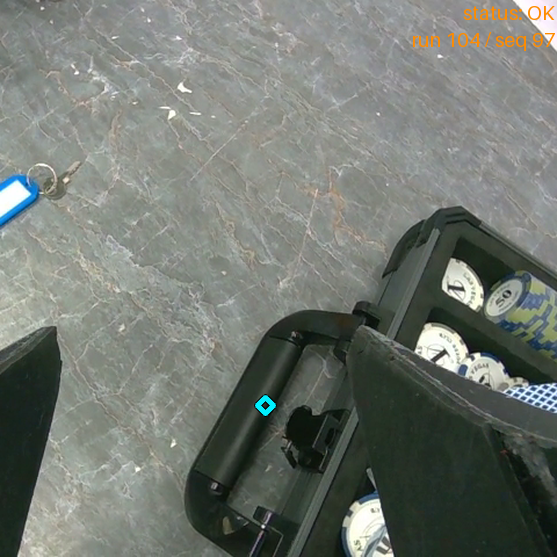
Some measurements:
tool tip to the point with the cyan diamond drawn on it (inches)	5.5
